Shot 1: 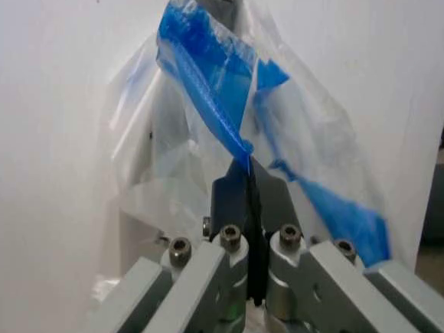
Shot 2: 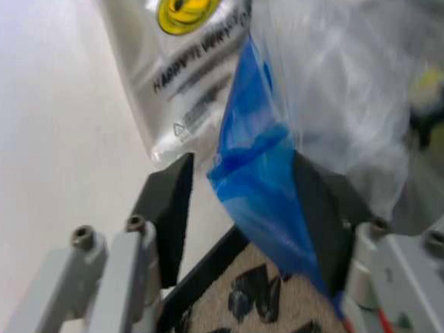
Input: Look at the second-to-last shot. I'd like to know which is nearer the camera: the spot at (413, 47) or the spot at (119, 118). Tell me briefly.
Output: It's the spot at (119, 118).
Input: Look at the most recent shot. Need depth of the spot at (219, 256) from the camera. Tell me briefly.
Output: 0.502 meters.
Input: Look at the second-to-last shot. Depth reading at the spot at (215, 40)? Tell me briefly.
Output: 0.127 meters.
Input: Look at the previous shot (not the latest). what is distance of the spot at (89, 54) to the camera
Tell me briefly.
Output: About 0.273 meters.
